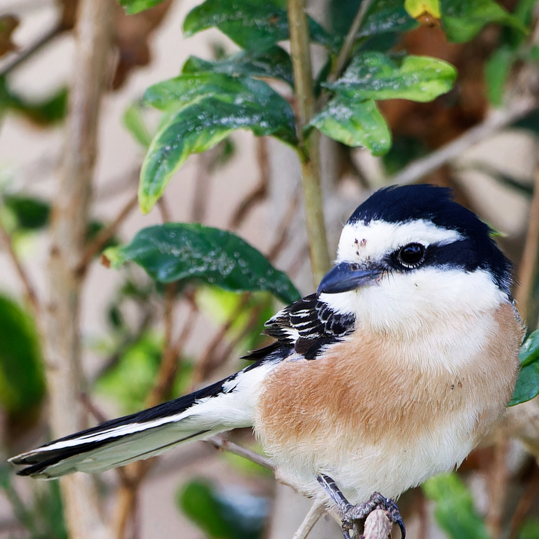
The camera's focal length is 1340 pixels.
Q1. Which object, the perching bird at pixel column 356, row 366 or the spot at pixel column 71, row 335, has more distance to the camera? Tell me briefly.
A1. Looks like the spot at pixel column 71, row 335.

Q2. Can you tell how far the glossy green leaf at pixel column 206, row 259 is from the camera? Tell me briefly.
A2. Looks like 303 mm.

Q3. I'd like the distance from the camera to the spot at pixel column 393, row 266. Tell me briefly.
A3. It's roughly 291 mm from the lens.

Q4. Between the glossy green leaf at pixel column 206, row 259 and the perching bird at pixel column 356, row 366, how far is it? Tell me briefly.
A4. ~42 mm

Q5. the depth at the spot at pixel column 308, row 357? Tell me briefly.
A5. Its depth is about 309 mm.

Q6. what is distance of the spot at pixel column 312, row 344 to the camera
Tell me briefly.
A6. It's roughly 309 mm from the lens.

